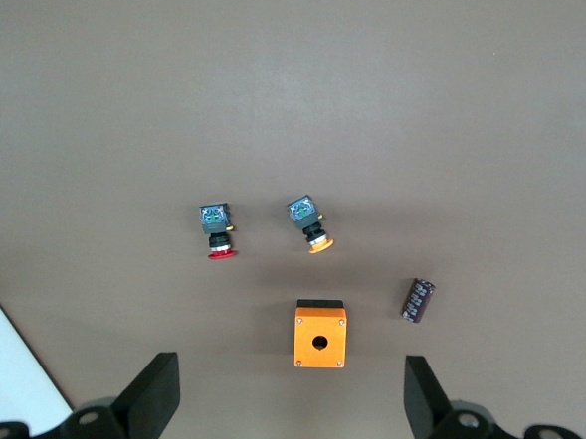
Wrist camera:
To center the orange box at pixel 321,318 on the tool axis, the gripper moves 0.6 in to the right and 4.5 in down.
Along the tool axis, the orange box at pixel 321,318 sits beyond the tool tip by 14.4 in.
